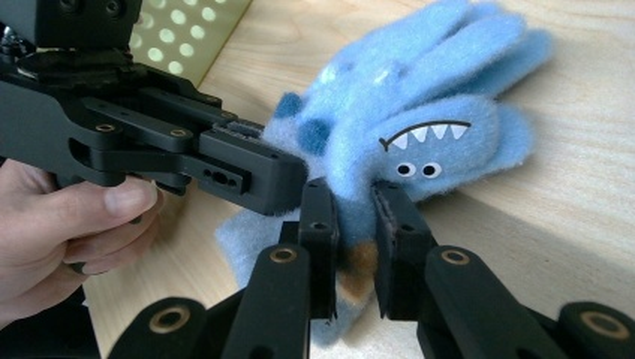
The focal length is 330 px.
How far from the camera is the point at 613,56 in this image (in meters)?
0.10

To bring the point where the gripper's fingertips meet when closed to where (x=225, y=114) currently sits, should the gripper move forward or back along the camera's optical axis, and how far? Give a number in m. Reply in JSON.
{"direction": "forward", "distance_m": 0.036}

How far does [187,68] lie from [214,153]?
15.3 cm

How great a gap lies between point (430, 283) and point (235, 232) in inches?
2.76

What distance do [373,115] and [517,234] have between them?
0.06 m

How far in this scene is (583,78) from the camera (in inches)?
3.90

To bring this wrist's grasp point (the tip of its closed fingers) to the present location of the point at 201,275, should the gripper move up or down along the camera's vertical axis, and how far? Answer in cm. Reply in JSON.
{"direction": "down", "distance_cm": 4.4}

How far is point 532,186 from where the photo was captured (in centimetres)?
9.8

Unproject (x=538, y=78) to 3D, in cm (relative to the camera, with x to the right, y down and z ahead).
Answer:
(7.4, -3.4, 10.7)

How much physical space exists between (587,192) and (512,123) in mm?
27

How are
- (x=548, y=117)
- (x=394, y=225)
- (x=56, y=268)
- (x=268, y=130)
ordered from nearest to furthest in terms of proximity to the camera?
(x=394, y=225)
(x=548, y=117)
(x=268, y=130)
(x=56, y=268)

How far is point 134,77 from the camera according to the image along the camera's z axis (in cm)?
15.2

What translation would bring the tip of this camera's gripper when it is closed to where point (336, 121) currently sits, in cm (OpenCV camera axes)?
(-0.2, -2.9, 0.1)

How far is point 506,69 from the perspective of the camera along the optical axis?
0.10 meters

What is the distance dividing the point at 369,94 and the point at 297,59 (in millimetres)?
99

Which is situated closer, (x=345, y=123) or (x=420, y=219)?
(x=420, y=219)

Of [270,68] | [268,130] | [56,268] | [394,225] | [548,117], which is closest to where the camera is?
[394,225]

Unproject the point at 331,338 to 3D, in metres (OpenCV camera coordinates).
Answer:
(0.005, 0.055, 0.112)

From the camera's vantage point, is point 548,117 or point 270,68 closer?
point 548,117

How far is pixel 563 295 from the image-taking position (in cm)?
8.5

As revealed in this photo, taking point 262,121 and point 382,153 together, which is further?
point 262,121

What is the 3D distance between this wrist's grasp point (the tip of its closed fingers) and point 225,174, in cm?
4.2

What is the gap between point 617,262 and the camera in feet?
0.27

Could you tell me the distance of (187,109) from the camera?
144 millimetres

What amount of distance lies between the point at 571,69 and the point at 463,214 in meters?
0.06

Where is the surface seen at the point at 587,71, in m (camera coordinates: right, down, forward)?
(0.083, -0.034, 0.099)

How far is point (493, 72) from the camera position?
0.11 meters
